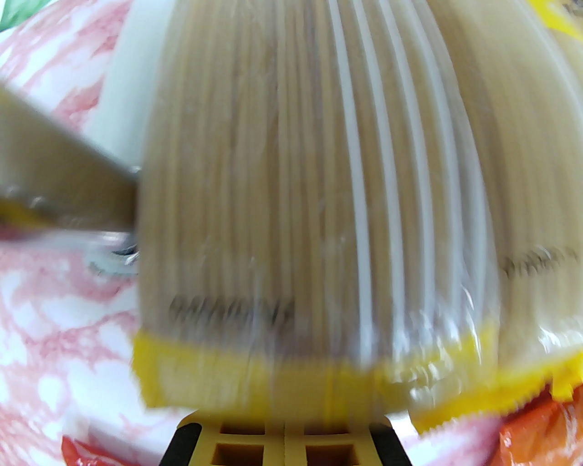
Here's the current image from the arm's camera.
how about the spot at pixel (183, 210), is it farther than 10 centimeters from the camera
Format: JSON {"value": false}
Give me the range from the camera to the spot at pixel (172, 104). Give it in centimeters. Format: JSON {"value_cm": 6.2}
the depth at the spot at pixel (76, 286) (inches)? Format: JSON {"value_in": 5.9}
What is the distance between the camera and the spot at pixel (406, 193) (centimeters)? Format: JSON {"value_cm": 5.2}
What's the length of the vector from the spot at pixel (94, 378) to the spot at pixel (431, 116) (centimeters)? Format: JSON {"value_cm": 20.4}
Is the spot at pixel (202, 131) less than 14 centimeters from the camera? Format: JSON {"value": true}
